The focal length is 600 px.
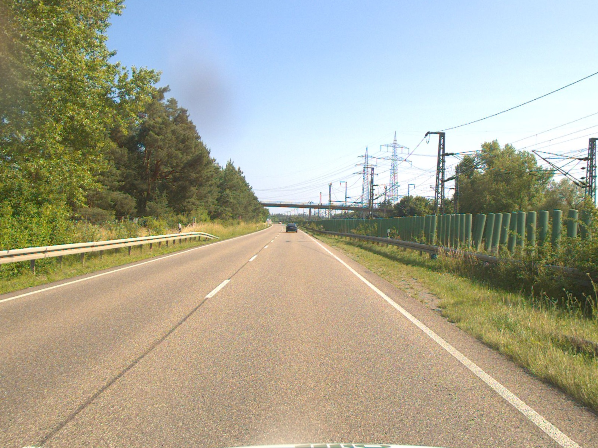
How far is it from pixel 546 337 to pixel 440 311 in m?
3.91

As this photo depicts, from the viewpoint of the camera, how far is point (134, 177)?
7031 cm

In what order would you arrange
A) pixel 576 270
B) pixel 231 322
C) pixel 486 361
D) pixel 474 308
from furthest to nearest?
pixel 576 270 → pixel 474 308 → pixel 231 322 → pixel 486 361

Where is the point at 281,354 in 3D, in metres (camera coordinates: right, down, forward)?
(-0.20, 1.46, 7.12)

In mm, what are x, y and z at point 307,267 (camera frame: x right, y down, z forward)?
(300, 1426, 20776)

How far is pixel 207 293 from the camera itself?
42.8 feet

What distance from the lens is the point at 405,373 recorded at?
6.24 metres

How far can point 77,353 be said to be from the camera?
7.04 meters

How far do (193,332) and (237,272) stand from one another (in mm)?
10131

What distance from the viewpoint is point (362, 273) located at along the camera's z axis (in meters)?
18.5

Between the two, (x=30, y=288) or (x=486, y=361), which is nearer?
(x=486, y=361)

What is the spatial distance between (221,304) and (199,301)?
0.52 meters

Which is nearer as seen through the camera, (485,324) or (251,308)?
(485,324)

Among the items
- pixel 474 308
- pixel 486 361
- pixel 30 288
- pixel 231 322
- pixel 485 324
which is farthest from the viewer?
pixel 30 288

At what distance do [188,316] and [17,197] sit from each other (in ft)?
45.6

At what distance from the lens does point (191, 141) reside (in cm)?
7024

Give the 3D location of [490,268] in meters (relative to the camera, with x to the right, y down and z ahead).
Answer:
(5.27, 1.17, 16.55)

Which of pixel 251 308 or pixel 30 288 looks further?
pixel 30 288

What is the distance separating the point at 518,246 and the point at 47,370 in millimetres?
11583

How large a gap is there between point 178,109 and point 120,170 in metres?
13.2

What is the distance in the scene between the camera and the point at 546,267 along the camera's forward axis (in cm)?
1322

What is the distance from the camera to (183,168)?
72.5m

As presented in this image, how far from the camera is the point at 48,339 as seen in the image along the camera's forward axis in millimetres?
7829
